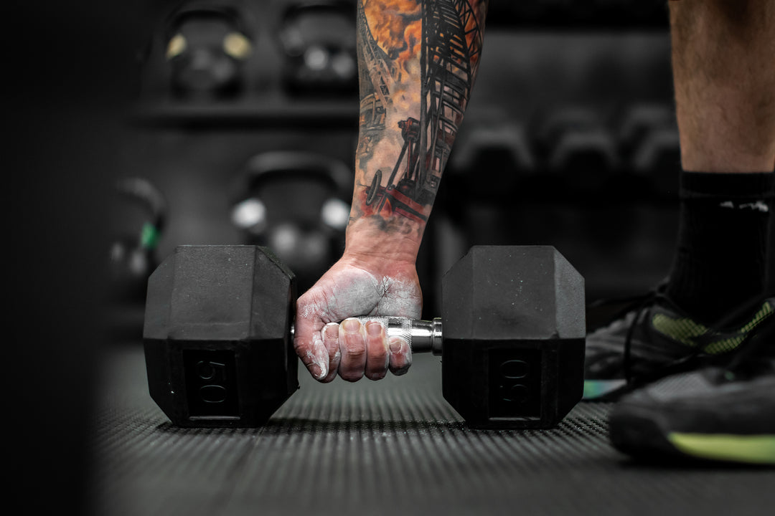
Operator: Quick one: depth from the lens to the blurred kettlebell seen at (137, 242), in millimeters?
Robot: 1895mm
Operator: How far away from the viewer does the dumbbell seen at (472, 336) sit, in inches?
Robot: 33.5in
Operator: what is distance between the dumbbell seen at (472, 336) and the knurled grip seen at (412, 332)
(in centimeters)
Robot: 7.1cm
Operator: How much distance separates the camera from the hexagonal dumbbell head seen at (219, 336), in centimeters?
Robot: 84.6cm
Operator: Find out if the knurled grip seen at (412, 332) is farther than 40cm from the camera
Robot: yes
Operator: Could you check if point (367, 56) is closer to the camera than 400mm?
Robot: no
